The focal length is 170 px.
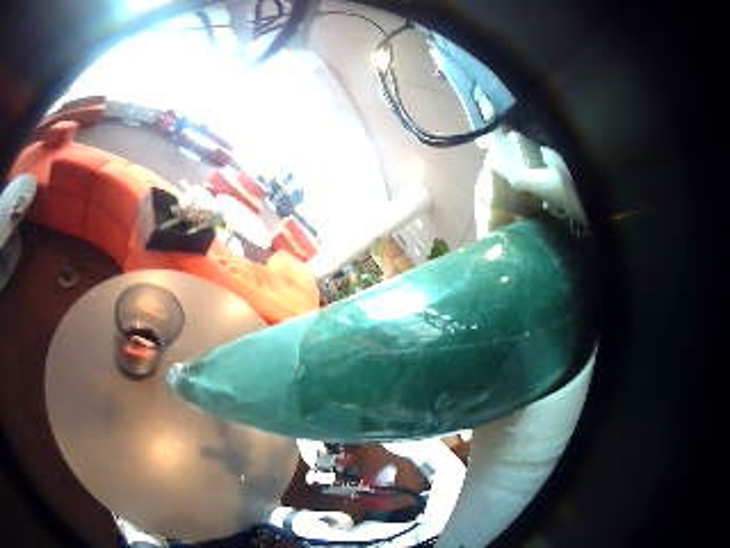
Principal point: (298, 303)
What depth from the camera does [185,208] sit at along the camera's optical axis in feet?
2.611

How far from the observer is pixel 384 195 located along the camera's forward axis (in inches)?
165.06

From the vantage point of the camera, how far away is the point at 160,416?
30.1cm

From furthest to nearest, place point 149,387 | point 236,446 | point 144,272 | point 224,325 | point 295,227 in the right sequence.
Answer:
point 295,227, point 224,325, point 144,272, point 236,446, point 149,387

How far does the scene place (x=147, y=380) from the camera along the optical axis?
1.066 feet

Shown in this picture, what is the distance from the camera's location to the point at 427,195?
104.20 inches

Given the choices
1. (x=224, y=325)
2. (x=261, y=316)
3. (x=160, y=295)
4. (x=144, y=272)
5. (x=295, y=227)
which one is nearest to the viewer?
(x=160, y=295)

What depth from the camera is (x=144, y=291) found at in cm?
24.3

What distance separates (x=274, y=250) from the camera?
3.350 metres

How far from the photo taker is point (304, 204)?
5.011 metres

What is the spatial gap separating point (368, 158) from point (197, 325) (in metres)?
5.582

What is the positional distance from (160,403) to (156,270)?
0.438m

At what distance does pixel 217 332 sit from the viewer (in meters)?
0.594

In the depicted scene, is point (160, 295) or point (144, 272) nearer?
point (160, 295)

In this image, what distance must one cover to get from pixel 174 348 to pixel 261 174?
570.8cm

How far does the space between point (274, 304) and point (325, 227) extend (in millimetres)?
4805

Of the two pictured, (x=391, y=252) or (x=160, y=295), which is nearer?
(x=160, y=295)

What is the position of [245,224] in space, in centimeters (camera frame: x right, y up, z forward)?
(-62.6, 97.1, 192.3)

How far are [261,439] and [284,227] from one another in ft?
12.161

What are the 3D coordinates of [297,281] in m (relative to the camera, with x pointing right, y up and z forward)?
(0.017, 0.320, 2.427)

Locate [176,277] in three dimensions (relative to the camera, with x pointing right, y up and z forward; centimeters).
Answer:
(-45.1, 10.1, 55.9)

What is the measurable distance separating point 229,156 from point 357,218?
411.1 cm

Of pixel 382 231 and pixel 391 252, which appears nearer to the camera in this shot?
pixel 382 231
